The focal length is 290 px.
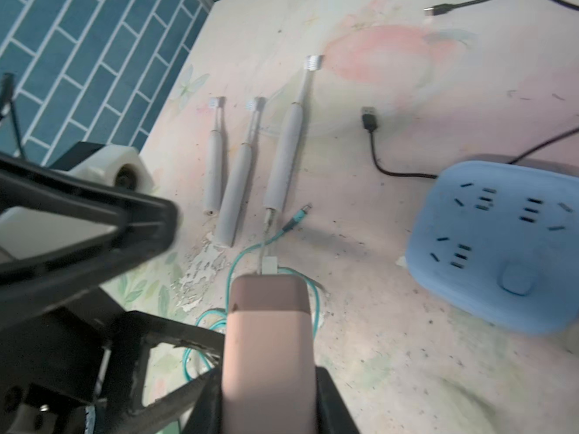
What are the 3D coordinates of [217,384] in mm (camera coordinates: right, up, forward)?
(-21, -45, 84)

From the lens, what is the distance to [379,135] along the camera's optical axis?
1.037ft

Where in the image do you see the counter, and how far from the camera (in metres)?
(428, 372), 0.226 metres

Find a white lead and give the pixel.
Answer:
(268, 263)

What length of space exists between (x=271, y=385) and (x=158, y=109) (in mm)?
716

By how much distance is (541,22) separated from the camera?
0.27 meters

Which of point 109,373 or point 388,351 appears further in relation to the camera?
point 388,351

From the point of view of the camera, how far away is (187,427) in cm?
6.9

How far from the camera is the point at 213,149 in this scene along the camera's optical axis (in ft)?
1.46

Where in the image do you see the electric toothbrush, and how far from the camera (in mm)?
(283, 158), 359 mm

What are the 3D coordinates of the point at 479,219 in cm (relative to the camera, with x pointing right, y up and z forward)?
(12.9, -0.1, 21.7)

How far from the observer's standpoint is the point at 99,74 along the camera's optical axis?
1.809 feet

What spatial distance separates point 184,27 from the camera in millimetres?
659

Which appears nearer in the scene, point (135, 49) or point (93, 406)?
point (93, 406)

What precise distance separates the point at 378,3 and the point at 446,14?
96 mm

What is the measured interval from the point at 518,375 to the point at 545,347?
2.3 centimetres

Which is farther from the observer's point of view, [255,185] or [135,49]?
[135,49]

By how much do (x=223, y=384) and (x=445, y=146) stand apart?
0.27 meters

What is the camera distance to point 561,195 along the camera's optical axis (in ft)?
0.66

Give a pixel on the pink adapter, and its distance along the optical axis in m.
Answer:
[268, 327], 0.081 m

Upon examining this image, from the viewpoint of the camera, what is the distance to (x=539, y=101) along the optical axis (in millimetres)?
253
